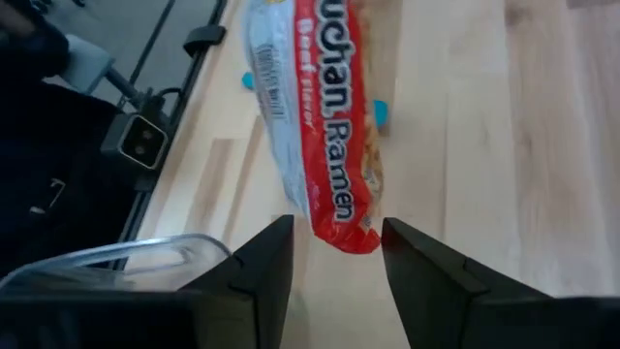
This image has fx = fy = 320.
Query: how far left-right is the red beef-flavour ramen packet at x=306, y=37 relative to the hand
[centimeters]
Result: Left by 1.1 centimeters
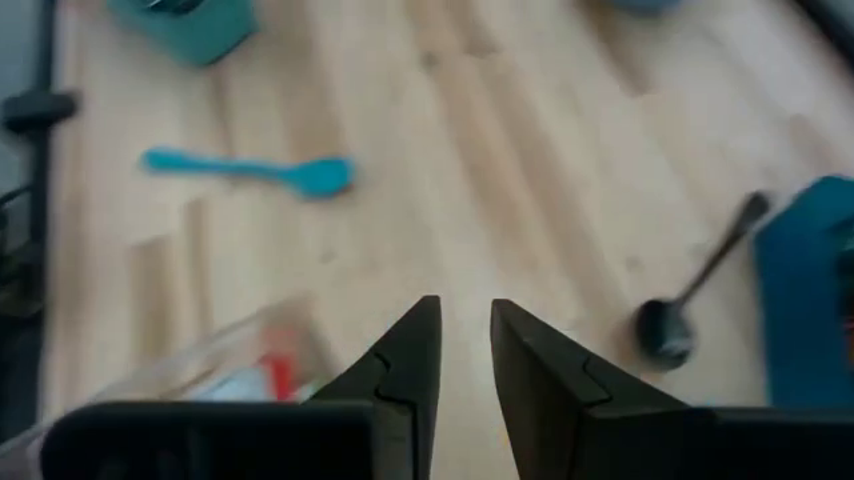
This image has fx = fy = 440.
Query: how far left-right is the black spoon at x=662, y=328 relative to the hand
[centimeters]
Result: Right by 14.7 centimeters
